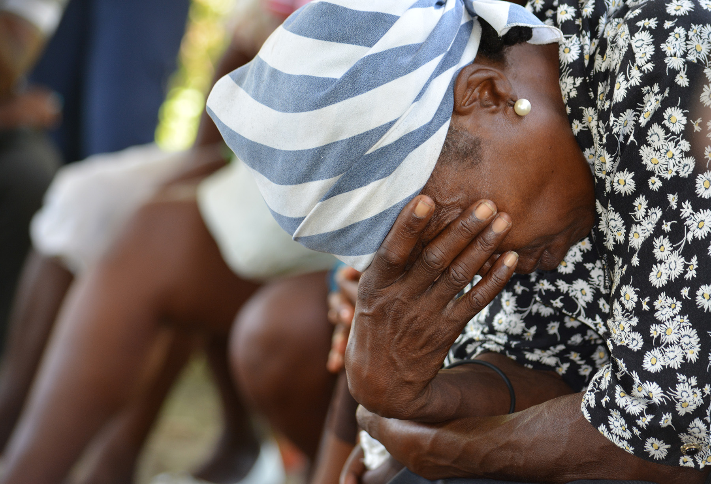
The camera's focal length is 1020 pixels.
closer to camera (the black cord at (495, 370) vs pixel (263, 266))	The black cord at (495, 370)
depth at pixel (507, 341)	35.2 inches
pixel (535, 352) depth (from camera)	35.1 inches
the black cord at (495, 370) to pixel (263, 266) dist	17.6 inches
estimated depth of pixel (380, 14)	29.3 inches
